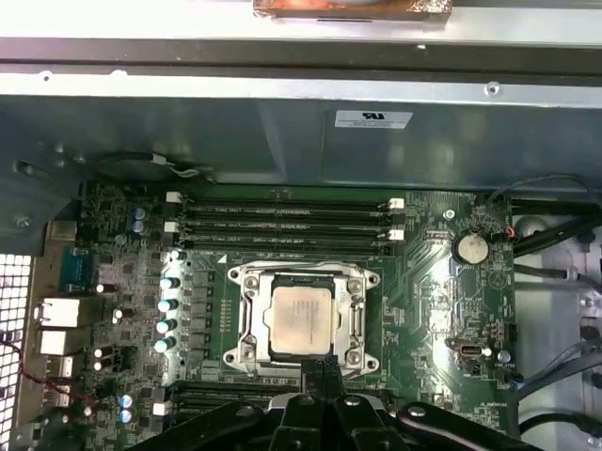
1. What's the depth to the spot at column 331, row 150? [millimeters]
191 mm
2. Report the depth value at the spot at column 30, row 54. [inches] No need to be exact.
5 in
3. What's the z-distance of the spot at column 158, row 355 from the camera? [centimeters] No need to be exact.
25 cm
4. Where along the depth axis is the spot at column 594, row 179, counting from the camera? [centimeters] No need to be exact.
22 cm
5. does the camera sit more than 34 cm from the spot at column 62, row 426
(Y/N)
N
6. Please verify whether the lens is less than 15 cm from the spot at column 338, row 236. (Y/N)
N
